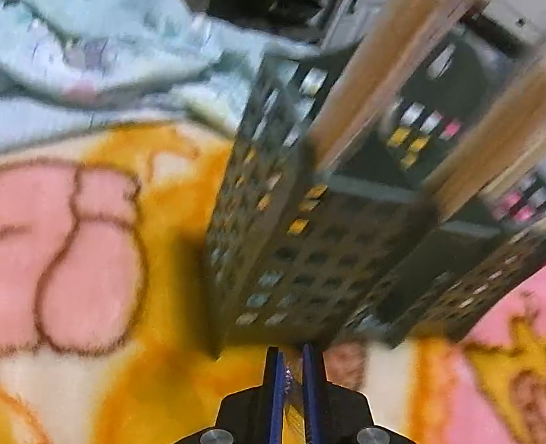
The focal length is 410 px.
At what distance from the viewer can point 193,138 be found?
1.004 feet

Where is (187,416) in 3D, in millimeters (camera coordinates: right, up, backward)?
(-37, -82, -159)

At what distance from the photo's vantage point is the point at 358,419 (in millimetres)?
83

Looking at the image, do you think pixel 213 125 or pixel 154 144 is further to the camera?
pixel 213 125

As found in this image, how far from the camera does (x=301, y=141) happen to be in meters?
0.120

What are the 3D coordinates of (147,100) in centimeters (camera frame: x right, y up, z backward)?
(-9.9, 9.8, -30.5)

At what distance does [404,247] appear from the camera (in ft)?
0.521

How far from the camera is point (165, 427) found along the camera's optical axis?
15.2cm

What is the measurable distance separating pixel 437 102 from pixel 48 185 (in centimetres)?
22.6

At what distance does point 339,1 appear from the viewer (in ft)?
4.220

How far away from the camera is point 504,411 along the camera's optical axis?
22.1 centimetres

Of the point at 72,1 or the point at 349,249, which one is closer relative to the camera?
the point at 349,249

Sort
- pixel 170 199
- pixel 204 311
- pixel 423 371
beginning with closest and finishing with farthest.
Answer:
pixel 204 311
pixel 423 371
pixel 170 199

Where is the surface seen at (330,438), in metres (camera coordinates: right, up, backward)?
(0.012, -0.044, -0.075)

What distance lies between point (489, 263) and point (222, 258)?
0.135 m

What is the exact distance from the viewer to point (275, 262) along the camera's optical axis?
151 mm

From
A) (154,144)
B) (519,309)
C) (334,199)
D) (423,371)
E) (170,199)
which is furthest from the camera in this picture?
(519,309)

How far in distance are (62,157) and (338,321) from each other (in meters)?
0.200

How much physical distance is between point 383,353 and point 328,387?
144 millimetres

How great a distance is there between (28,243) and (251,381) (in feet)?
0.445

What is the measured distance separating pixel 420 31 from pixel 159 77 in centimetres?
26.8

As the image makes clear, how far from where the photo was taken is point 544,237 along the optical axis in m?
0.185
